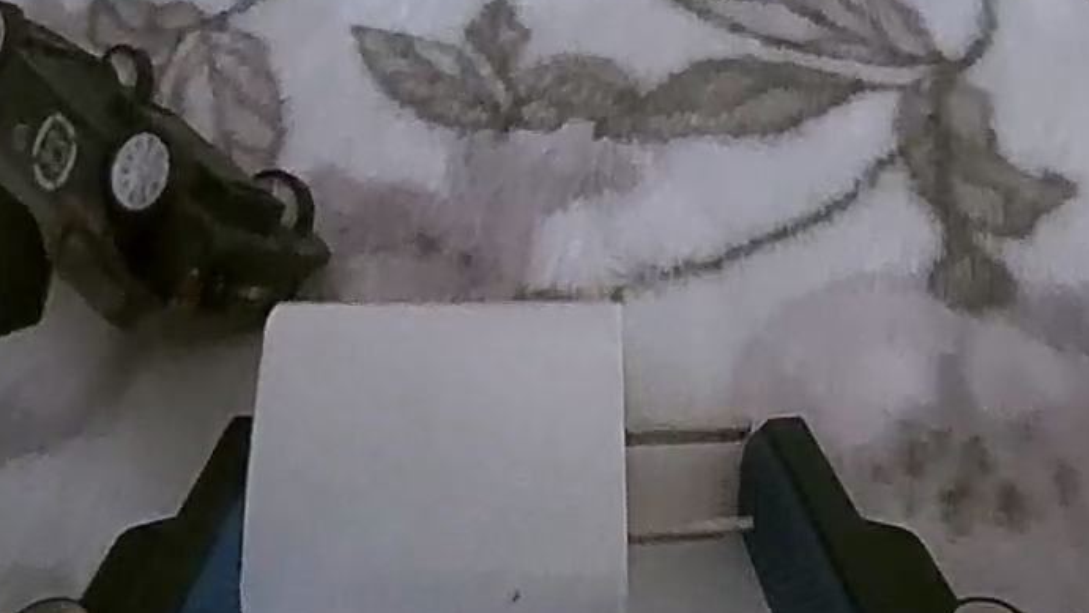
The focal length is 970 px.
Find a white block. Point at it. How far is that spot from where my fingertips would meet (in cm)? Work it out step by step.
Where the fingertips would meet: pixel (516, 448), depth ~ 12.9 cm
White block: pixel (432, 482), depth ~ 9.9 cm
Forward = object depth - fingertip depth = 9.9 - 12.9 = -3.0 cm
Right of the fingertips ~ -0.9 cm
Down from the fingertips ~ -0.5 cm
Distance = sqrt(forward**2 + right**2 + down**2) = sqrt((-3.0)**2 + (-0.9)**2 + (-0.5)**2) = 3.2 cm
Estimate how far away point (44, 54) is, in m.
0.134
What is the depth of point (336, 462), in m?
0.100
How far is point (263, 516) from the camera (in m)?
0.098
